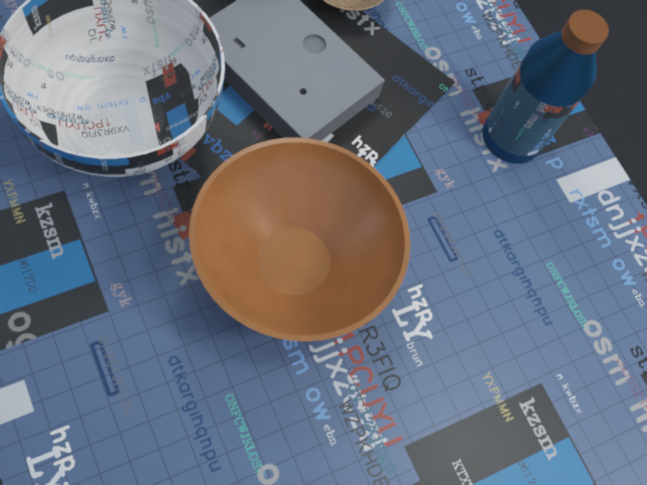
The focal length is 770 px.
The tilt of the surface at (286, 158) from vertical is 34 degrees.
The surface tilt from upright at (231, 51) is 90 degrees.
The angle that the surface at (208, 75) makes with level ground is 64 degrees.
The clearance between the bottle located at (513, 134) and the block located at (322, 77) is 0.10 meters.
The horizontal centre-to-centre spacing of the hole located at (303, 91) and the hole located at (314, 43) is 0.05 meters.
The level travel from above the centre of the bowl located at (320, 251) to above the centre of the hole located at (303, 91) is 0.15 meters.
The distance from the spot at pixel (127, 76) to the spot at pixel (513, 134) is 0.33 meters.
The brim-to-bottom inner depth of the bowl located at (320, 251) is 0.05 meters.
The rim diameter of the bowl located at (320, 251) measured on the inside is 0.16 meters.
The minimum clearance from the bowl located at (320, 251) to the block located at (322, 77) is 0.03 meters.
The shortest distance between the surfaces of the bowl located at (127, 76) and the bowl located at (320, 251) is 0.03 meters.
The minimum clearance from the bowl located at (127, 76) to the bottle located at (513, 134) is 0.23 meters.
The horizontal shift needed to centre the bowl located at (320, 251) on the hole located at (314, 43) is 0.20 meters.
